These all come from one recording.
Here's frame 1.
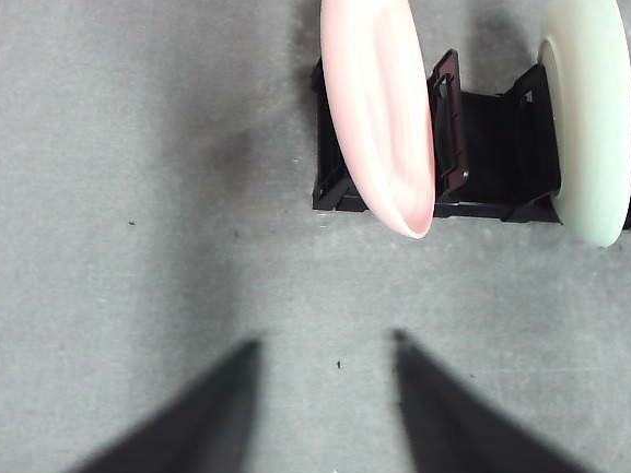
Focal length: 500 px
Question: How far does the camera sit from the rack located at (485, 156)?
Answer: From the viewpoint of this photo, the rack located at (485, 156) is 43.9 cm away.

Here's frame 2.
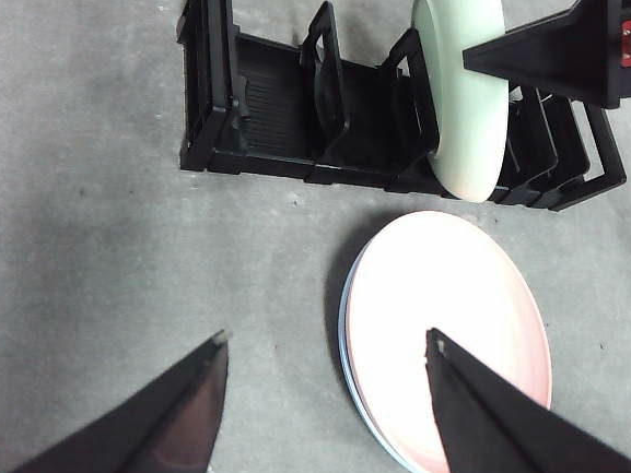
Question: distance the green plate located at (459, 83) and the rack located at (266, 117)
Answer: The real-world distance between the green plate located at (459, 83) and the rack located at (266, 117) is approximately 15.3 cm.

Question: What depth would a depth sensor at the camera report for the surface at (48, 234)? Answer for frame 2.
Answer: The distance from the camera to the surface at (48, 234) is 29.7 cm.

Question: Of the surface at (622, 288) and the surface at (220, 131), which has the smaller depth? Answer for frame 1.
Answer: Between the surface at (622, 288) and the surface at (220, 131), the lens is nearest to the surface at (220, 131).

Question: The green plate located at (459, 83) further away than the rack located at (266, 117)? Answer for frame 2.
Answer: No

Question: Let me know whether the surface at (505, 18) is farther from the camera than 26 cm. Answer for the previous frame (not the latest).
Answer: Yes

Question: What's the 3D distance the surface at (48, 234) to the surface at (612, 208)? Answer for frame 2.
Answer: A string stretched from the surface at (48, 234) to the surface at (612, 208) would measure 58.1 cm.

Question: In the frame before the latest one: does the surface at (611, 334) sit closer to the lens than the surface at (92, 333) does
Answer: No

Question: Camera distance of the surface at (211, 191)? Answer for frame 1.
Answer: The range from the camera to the surface at (211, 191) is 37.7 cm.

